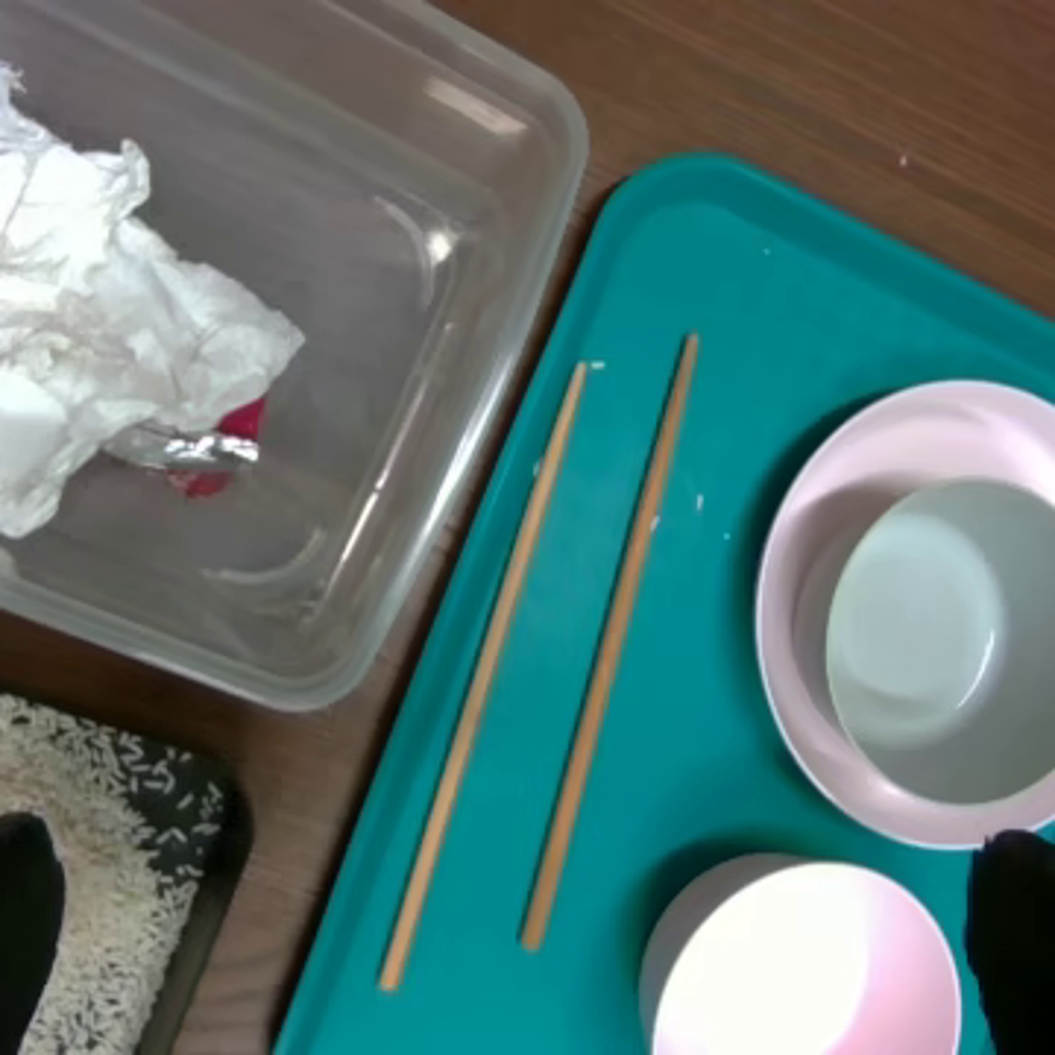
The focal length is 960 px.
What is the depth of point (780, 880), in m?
0.345
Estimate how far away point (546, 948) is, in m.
0.356
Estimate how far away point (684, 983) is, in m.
0.360
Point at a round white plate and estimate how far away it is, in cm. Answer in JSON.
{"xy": [962, 429], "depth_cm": 39.0}
